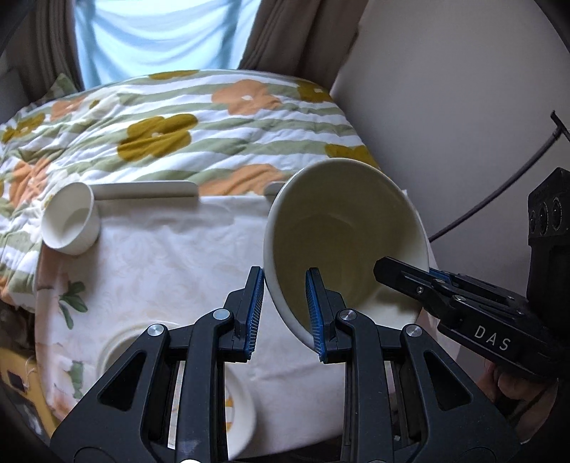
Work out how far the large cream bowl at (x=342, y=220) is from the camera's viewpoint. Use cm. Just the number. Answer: 15.5
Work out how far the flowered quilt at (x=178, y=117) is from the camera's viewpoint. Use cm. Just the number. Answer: 66.7
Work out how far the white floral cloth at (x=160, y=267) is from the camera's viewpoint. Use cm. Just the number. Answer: 25.4
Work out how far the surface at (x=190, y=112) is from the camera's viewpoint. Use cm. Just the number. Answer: 69.7
